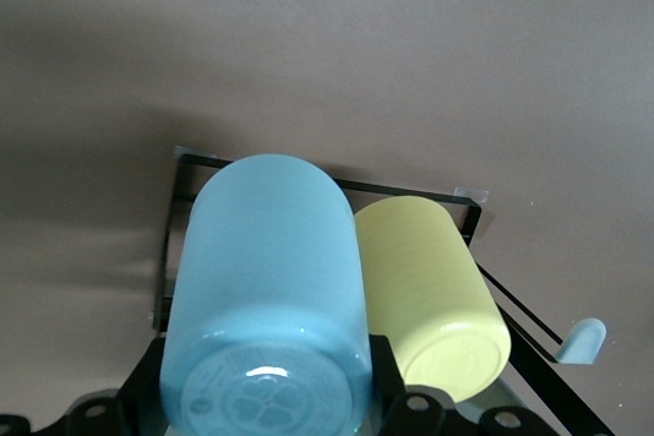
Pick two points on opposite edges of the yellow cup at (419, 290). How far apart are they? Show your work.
Physical span ≈ 10.4 cm
Edges: (375, 202), (472, 395)
Span in the image = √((472 − 375)² + (395 − 202)²) = 216 px
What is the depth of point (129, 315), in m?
0.344
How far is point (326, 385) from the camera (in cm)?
12.1
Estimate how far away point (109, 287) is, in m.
0.332
